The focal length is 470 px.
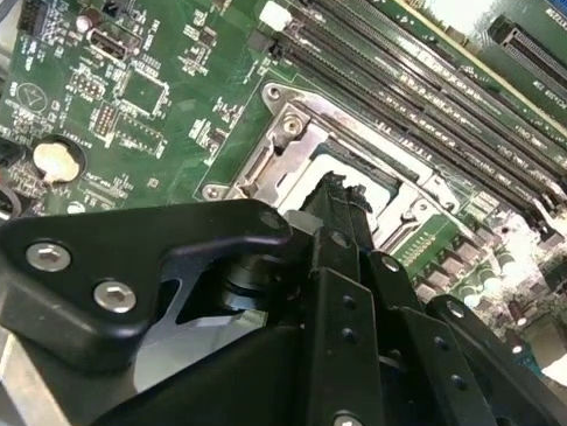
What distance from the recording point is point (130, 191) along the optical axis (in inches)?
8.76

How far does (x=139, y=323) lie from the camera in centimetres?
6.8

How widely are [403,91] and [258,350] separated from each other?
13.7 cm

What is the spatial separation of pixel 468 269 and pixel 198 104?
15.1 cm

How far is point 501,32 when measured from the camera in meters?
0.17

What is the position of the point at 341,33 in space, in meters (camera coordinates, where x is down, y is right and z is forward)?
(-0.066, 0.021, 0.172)

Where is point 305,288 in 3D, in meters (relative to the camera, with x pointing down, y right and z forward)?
(0.016, 0.005, 0.099)

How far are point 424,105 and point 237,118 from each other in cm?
7.7

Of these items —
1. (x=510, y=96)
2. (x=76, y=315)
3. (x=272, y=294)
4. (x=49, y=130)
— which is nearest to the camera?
(x=76, y=315)

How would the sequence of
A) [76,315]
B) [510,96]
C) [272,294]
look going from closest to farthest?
[76,315], [272,294], [510,96]

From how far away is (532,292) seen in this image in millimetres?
234

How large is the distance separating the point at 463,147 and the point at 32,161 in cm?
19.3

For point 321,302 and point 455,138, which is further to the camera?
point 455,138

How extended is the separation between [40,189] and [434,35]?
0.620 ft

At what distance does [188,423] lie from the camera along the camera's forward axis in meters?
0.06

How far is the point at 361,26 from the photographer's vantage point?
170 mm

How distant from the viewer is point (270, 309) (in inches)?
4.36

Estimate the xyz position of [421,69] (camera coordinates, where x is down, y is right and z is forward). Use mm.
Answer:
(-55, 53, 177)

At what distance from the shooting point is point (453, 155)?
19.4 cm

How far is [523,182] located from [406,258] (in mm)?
64

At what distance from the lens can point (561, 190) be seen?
19.3 cm

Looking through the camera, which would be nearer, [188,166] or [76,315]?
[76,315]

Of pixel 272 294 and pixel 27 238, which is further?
pixel 272 294
